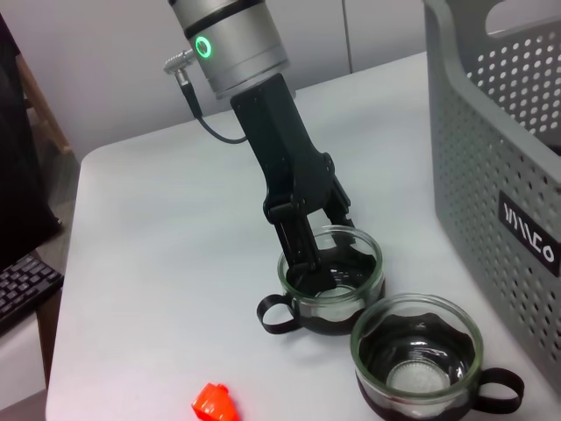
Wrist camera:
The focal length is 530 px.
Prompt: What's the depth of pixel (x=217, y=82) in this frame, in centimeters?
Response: 33.6 centimeters.

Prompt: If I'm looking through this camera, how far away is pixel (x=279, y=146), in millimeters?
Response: 343 millimeters.

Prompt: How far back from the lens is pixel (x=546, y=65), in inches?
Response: 16.9 inches.

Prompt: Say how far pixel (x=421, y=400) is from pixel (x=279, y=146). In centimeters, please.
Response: 17.2 centimeters.

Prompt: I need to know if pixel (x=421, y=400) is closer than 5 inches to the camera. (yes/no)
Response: No.

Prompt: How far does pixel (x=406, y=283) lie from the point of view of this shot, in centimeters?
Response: 39.9 centimeters.

